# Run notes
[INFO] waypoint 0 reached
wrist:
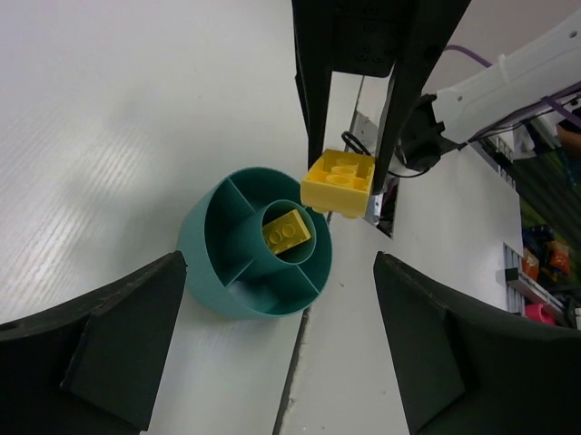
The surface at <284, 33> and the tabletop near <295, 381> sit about 53.4 cm from each other.
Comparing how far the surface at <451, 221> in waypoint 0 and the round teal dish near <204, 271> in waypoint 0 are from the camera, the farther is the surface at <451, 221> in waypoint 0.
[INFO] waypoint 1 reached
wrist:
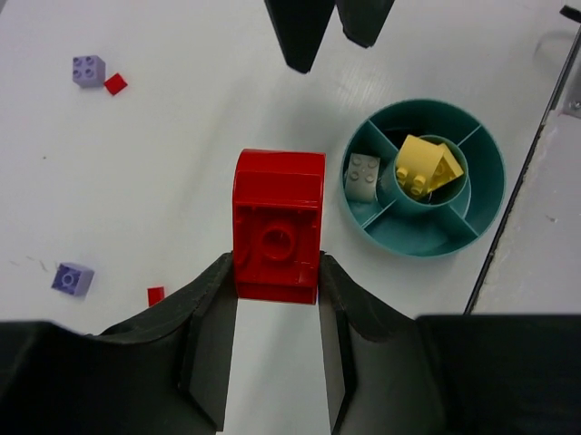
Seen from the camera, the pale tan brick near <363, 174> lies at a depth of 37.4 cm.
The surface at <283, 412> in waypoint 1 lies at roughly 40.2 cm from the camera.
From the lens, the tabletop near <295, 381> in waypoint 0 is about 41.4 cm away.
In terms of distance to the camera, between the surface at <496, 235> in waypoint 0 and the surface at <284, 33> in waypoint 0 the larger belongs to the surface at <496, 235> in waypoint 0.
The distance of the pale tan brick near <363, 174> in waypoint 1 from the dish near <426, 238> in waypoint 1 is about 9.8 cm.
